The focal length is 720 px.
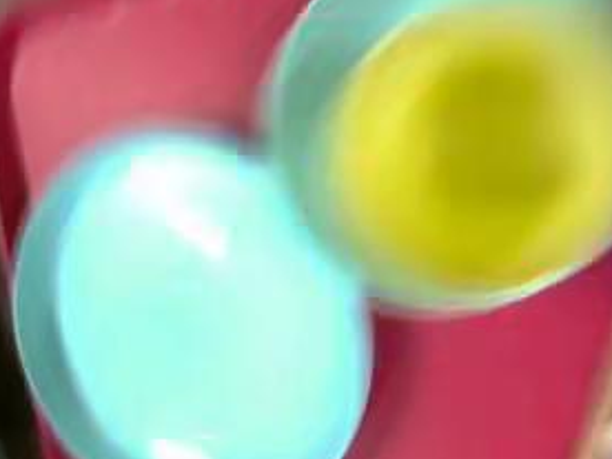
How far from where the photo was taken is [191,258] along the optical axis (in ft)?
1.095

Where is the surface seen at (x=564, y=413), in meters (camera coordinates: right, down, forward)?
(0.095, 0.070, 0.291)

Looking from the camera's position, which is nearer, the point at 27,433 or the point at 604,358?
the point at 604,358

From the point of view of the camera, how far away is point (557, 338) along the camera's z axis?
0.288 metres

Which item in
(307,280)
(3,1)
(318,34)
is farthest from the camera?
(3,1)

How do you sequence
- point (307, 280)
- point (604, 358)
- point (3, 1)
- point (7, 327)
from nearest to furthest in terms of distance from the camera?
point (604, 358)
point (307, 280)
point (3, 1)
point (7, 327)

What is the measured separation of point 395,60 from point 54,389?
259 mm

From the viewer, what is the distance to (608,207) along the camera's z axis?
0.209 metres

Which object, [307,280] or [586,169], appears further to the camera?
[307,280]

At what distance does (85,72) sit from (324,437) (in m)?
0.204

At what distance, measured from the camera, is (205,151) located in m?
0.322

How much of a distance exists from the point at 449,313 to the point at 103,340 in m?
0.172

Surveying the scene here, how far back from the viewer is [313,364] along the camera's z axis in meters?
0.319

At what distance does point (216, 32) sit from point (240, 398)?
0.167 m

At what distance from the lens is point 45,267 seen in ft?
1.163

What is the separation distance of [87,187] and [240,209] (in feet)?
0.263

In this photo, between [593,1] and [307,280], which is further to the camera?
[307,280]

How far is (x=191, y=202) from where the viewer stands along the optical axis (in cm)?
32.8

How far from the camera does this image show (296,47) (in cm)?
25.5

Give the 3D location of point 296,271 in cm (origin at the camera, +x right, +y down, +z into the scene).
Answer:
(-0.6, 1.8, 31.6)

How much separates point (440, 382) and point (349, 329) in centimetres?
4.2

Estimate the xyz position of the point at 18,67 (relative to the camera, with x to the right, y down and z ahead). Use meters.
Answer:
(-0.147, -0.084, 0.353)

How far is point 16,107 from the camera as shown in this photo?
0.358 metres
